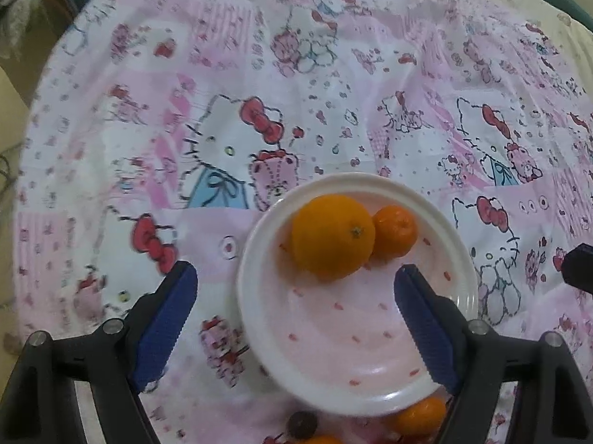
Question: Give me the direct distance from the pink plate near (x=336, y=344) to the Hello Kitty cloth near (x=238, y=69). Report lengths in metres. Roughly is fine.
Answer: 0.30 metres

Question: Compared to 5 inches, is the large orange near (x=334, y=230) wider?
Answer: no

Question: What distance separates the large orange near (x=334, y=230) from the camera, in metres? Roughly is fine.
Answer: 0.20 metres

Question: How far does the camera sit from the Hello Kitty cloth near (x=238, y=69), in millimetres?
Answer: 323 millimetres

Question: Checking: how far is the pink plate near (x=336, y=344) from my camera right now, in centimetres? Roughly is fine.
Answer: 20 centimetres

